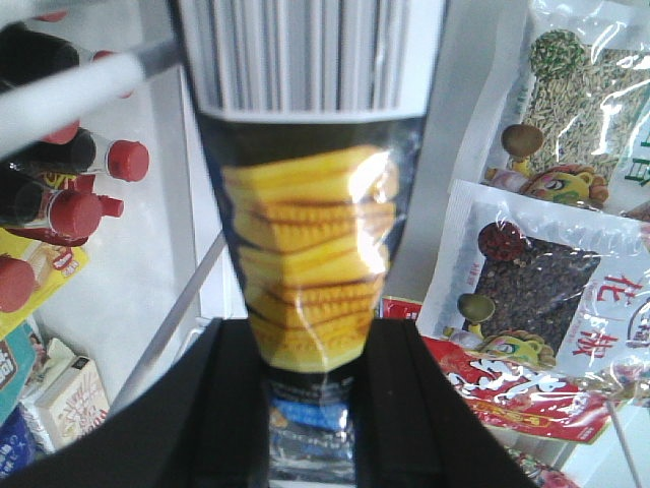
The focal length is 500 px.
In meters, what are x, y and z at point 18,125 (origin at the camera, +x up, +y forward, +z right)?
(0.022, 0.115, -0.067)

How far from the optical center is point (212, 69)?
0.066m

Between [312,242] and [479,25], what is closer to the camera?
[312,242]

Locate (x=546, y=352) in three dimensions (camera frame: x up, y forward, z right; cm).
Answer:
(-8.7, 34.0, 15.8)

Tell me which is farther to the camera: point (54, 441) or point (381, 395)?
point (54, 441)

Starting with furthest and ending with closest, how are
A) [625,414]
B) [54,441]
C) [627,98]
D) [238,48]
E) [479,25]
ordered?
[54,441]
[625,414]
[479,25]
[627,98]
[238,48]

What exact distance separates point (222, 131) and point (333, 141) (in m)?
0.015

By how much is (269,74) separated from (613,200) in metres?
0.317

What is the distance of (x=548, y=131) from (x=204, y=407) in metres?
0.273

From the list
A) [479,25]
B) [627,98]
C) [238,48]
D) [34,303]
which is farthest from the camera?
[34,303]

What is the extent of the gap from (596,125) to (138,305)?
500mm

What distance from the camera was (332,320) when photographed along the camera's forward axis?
84 mm

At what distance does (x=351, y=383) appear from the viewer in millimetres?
97

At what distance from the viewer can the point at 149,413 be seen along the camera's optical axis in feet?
0.252

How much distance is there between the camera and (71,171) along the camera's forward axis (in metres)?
0.387

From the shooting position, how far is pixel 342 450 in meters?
0.105

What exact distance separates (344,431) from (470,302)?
25.3 cm

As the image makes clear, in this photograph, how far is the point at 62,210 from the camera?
0.323 meters

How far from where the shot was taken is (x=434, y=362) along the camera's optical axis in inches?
3.71

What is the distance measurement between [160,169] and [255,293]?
1.328ft

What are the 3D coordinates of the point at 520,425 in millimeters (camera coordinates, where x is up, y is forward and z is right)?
(-187, 469, 193)

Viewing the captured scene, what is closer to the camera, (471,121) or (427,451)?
(427,451)

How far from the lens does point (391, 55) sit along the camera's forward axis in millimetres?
65
